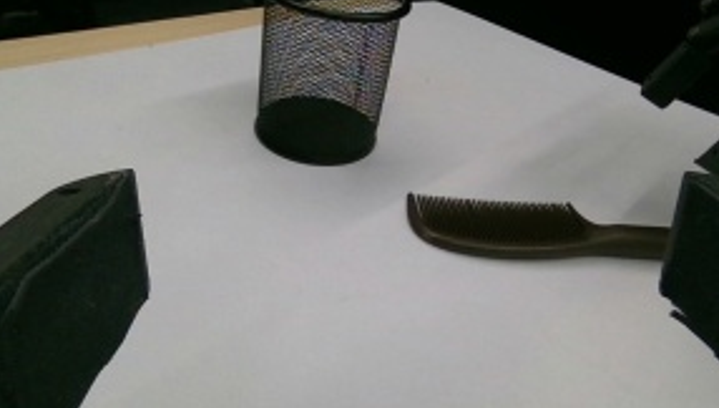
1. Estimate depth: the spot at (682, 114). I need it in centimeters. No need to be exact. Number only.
52
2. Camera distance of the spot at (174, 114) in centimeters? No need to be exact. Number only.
37
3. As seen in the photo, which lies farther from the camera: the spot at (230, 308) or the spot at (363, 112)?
spot at (363, 112)
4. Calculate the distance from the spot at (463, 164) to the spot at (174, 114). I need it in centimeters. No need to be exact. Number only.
20
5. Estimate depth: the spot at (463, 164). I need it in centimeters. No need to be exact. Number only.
38
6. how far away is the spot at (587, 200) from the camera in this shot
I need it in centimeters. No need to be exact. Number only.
37
